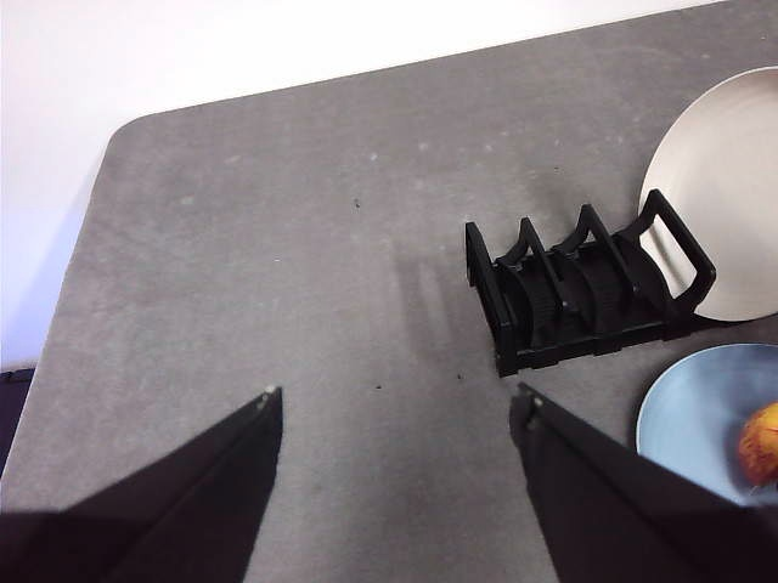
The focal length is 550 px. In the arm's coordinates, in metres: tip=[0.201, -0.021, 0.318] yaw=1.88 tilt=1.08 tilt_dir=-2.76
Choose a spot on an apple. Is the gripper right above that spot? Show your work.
Apple: pixel (757, 448)
Where the gripper would land: below the image
Offset right in the image ~ 0.202 m
Offset up in the image ~ 0.090 m
Image right, in the arm's axes = (cos(yaw), sin(yaw)) = (cos(1.88), sin(1.88)) = (-0.304, 0.953)
Image up, in the arm's axes = (-sin(yaw), cos(yaw)) = (-0.953, -0.304)
Move = offset right * image right + offset up * image up = 0.202 * (-0.304, 0.953) + 0.090 * (-0.953, -0.304) = (-0.147, 0.165) m
Goal = tip + move = (0.201, -0.021) + (-0.147, 0.165) = (0.054, 0.144) m
Distance to move = sqrt((-0.147)**2 + 0.165**2) = 0.221 m
Lined up (within 0.02 m)? 0.221 >= 0.02, so no
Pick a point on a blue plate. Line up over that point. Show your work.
Blue plate: pixel (695, 409)
Where the gripper would land: below the image
Offset right in the image ~ 0.197 m
Offset up in the image ~ 0.149 m
Image right, in the arm's axes = (cos(yaw), sin(yaw)) = (cos(1.88), sin(1.88)) = (-0.304, 0.953)
Image up, in the arm's axes = (-sin(yaw), cos(yaw)) = (-0.953, -0.304)
Move = offset right * image right + offset up * image up = 0.197 * (-0.304, 0.953) + 0.149 * (-0.953, -0.304) = (-0.202, 0.142) m
Goal = tip + move = (0.201, -0.021) + (-0.202, 0.142) = (-0.001, 0.121) m
Distance to move = sqrt((-0.202)**2 + 0.142**2) = 0.247 m
Already lined up (within 0.02 m)? 0.247 >= 0.02, so no
